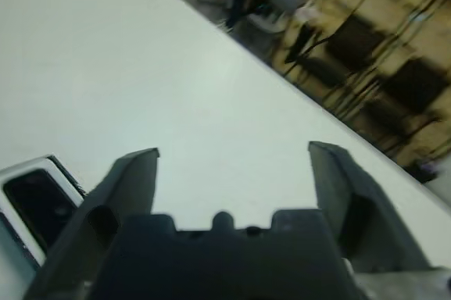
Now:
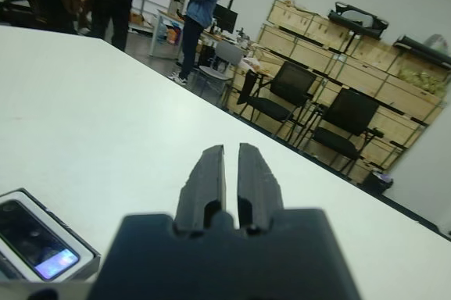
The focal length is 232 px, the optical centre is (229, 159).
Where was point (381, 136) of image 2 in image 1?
[446, 118]
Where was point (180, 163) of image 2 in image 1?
[223, 135]
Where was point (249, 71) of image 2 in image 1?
[305, 24]
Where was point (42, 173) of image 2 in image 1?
[76, 134]
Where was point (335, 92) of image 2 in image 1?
[403, 60]
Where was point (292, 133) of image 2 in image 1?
[341, 102]
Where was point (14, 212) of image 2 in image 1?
[39, 184]
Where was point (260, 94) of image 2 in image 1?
[313, 53]
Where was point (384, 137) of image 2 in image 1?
[448, 120]
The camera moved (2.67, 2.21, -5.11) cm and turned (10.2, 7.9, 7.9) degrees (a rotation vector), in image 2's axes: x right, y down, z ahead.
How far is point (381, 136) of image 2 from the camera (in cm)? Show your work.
Match in image 1: (446, 118)
Lens distortion: small
Without the rotation = (446, 118) rotated by (-10.2, -7.9, -7.9) degrees = (385, 138)
Parallax in x = 385 - 381 = 4 px, too small to triangulate
Estimated depth ≈ 222.3 cm
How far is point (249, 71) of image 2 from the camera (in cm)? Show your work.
Match in image 1: (305, 24)
Lens distortion: small
Without the rotation = (305, 24) rotated by (-10.2, -7.9, -7.9) degrees = (252, 72)
Parallax in x = 252 - 249 = 3 px, too small to triangulate
Estimated depth ≈ 223.1 cm
